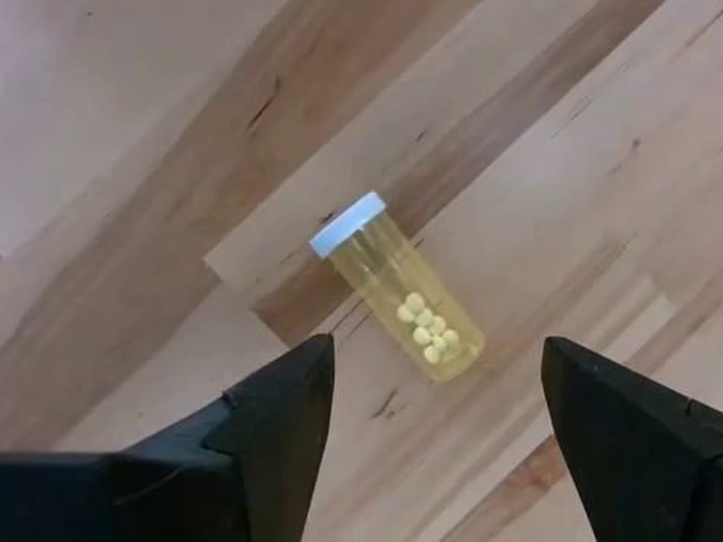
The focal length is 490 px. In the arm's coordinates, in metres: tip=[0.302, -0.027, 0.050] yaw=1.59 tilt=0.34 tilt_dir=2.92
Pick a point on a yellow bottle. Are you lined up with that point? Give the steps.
Yellow bottle: pixel (398, 307)
Going straight down, the gripper lands at: (419, 326)
Gap right in the image ≈ -0.008 m
Gap up in the image ≈ 0.006 m
Image right, in the arm's axes = (cos(yaw), sin(yaw)) = (cos(1.59), sin(1.59)) = (-0.019, 1.000)
Image up, in the arm's axes = (-sin(yaw), cos(yaw)) = (-1.000, -0.019)
Move = gap right × image right + gap up × image up = -0.008 × (-0.019, 1.000) + 0.006 × (-1.000, -0.019) = (-0.006, -0.008) m
New position = tip + move = (0.302, -0.027) + (-0.006, -0.008) = (0.296, -0.035) m
Length of the move = √((-0.006)² + (-0.008)²) = 0.010 m
Lined up (within 0.02 m)? 0.010 < 0.02, so yes
